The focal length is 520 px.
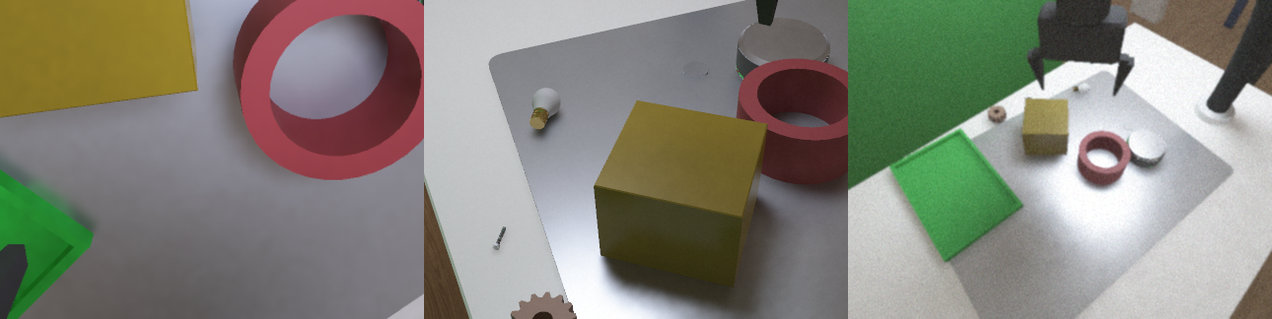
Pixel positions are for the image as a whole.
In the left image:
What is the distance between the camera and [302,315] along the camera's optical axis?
401mm

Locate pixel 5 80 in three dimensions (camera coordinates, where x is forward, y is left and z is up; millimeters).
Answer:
(225, 91, 35)

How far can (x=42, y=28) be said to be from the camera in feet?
0.705

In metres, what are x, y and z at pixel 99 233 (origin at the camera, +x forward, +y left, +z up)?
(0.358, 0.077, -0.051)

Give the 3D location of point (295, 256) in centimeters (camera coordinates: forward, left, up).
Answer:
(37.4, -5.8, -6.7)

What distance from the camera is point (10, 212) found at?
343mm

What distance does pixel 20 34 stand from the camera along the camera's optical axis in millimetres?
216

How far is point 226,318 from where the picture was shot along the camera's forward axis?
0.399 metres

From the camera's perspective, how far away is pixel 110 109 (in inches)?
12.37

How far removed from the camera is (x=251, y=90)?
261 mm

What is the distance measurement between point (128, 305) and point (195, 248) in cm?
7.1

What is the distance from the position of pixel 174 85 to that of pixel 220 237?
0.161m

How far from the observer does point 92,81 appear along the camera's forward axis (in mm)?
227

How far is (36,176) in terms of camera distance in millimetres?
334
